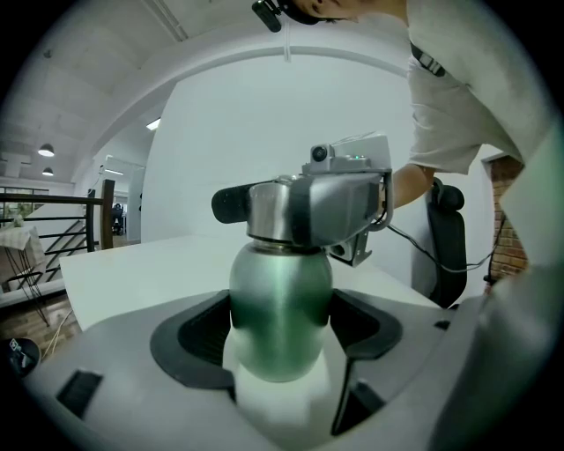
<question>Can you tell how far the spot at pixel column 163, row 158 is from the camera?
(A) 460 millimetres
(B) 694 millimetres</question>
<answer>B</answer>
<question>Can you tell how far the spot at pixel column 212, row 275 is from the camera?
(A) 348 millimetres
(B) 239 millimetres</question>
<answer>B</answer>
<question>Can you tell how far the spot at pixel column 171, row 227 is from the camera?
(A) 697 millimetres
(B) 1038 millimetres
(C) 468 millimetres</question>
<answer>A</answer>
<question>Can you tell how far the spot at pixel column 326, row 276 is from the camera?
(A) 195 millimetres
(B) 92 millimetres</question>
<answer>B</answer>
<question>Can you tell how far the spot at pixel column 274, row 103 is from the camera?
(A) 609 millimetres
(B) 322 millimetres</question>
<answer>A</answer>
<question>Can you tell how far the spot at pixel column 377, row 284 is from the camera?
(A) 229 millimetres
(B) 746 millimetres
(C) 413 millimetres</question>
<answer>A</answer>
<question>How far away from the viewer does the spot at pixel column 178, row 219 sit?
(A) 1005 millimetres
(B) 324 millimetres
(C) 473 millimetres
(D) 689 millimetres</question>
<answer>D</answer>
